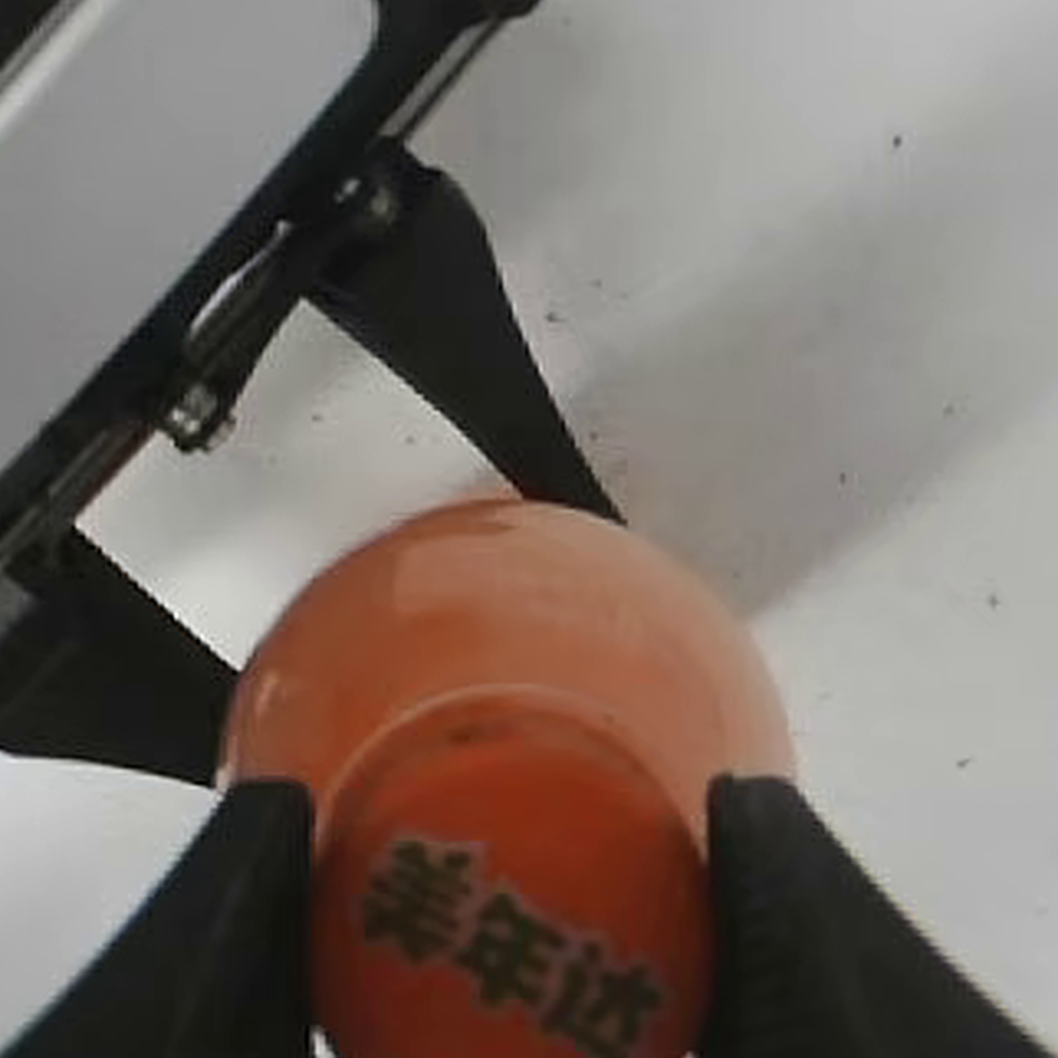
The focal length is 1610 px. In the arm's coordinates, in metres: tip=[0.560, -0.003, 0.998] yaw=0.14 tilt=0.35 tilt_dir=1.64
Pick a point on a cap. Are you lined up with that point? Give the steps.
Cap: at (507, 957)
Where the gripper would land: (513, 909)
Gap right in the image ≈ -0.001 m
Gap up in the image ≈ -0.001 m
Image right, in the arm's axes = (cos(yaw), sin(yaw)) = (cos(0.14), sin(0.14)) = (0.990, 0.140)
Image up, in the arm's axes = (-sin(yaw), cos(yaw)) = (-0.140, 0.990)
Move = gap right * image right + gap up * image up = -0.001 * (0.990, 0.140) + (-0.001) * (-0.140, 0.990) = (-0.001, -0.001) m
Goal = tip + move = (0.560, -0.003) + (-0.001, -0.001) = (0.559, -0.004) m
Distance to move = sqrt((-0.001)^2 + (-0.001)^2) = 0.001 m
Lined up (within 0.02 m)? 0.001 < 0.02, so yes
